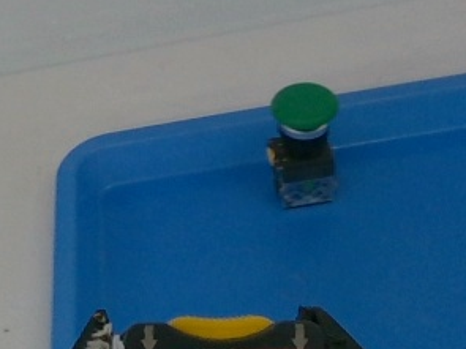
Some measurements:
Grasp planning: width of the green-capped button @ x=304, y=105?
Somewhere near 3.5 centimeters.
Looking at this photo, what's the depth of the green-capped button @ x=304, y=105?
About 35.8 centimeters.
